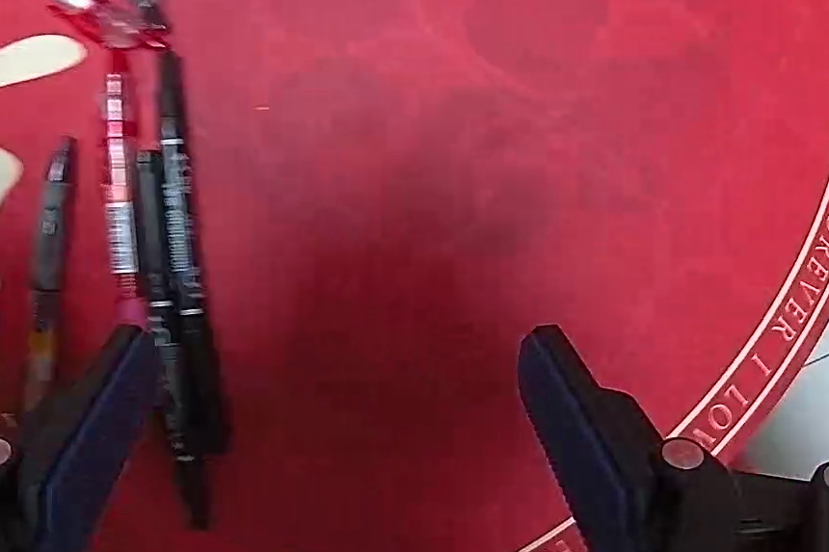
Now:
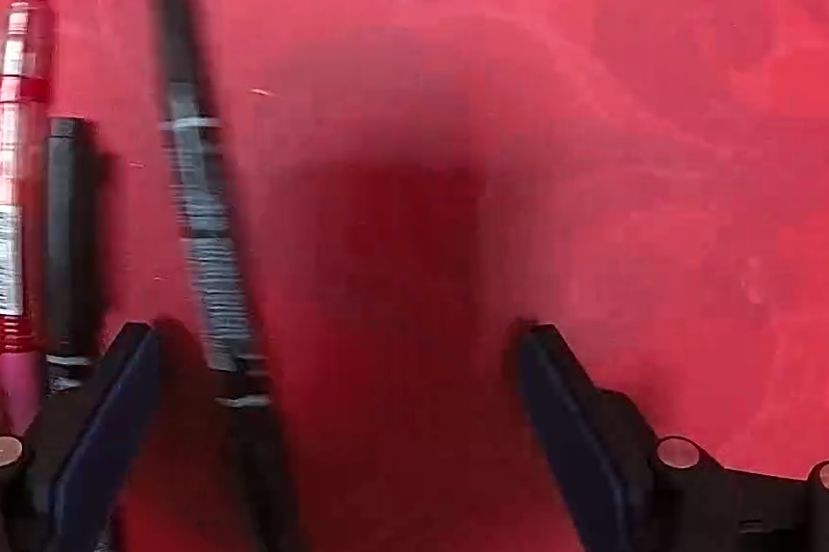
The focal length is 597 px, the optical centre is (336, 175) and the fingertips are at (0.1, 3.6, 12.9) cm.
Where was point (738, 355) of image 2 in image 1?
[620, 261]
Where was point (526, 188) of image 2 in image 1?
[442, 163]
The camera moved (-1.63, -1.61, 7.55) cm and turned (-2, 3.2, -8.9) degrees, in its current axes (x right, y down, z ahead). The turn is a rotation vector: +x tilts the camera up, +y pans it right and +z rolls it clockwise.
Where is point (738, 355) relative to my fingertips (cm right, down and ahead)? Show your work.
Same point in image 1: (620, 261)
Lens distortion: too large to triangulate
Depth by eye ≈ 11.7 cm
Right of the camera ≈ 9.9 cm
Down from the camera ≈ 4.4 cm
From the fingertips = (right, down, depth) − fingertips = (9.9, 4.4, 11.7) − (0.1, 3.6, 12.9) = (9.8, 0.8, -1.2) cm
Would closing now pinch that exact spot? no
